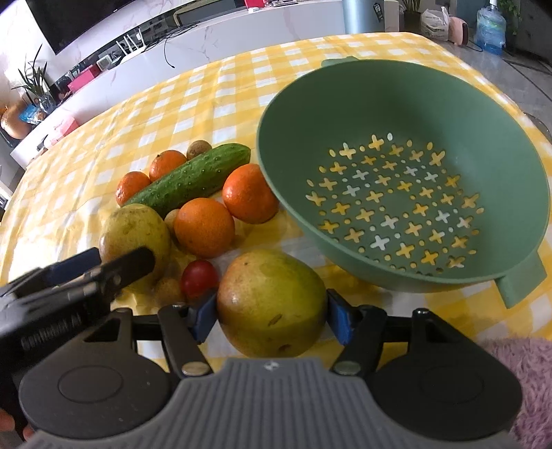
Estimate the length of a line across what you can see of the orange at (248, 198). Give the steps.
Physical size ≈ 4.5 cm
Opposite edges: (233, 171), (262, 222)
Size in the image = √((262 − 233)² + (222 − 171)²) = 59 px
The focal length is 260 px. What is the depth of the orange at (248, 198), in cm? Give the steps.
Depth = focal length × physical size ÷ size in the image = 260 × 4.5 ÷ 59 = 19.8 cm
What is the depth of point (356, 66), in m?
0.178
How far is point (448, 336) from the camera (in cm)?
6.5
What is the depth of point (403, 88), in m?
0.182
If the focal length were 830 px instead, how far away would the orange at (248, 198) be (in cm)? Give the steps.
Depth = focal length × physical size ÷ size in the image = 830 × 4.5 ÷ 59 = 63.3 cm
